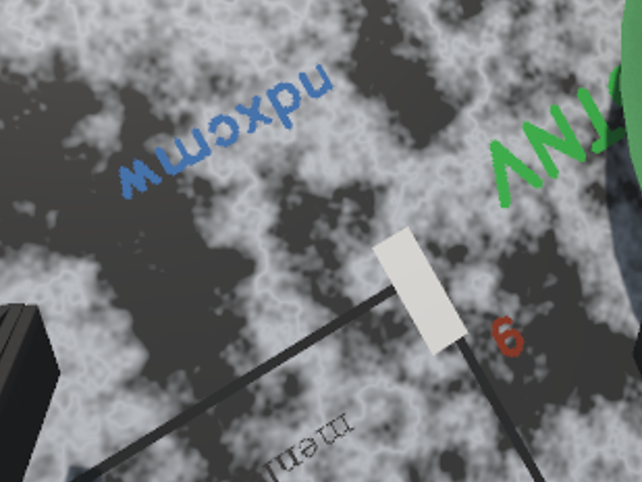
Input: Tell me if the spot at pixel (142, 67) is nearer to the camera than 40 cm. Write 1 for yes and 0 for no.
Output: 1
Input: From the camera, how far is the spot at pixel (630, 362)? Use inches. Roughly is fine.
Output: About 7 in.
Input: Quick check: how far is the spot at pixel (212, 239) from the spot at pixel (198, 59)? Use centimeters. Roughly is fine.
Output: Around 4 cm.
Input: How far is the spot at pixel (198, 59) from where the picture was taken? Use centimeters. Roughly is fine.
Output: 16 cm or so.
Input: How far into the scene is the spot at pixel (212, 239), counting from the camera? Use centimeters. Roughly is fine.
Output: Roughly 16 cm from the viewpoint.
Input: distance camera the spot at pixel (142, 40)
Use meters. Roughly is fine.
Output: Close to 0.16 m.
